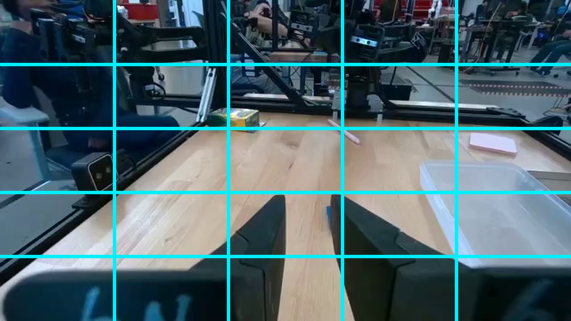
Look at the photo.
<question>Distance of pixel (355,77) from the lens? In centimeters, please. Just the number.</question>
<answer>69.1</answer>
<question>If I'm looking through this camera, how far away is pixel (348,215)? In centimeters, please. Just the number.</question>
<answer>8.7</answer>
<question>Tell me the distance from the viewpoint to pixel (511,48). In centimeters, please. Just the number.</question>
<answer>435.1</answer>
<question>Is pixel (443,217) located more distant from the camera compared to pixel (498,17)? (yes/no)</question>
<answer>No</answer>
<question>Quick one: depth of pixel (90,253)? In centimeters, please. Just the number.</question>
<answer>30.2</answer>
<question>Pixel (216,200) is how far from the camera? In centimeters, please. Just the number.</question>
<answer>39.4</answer>
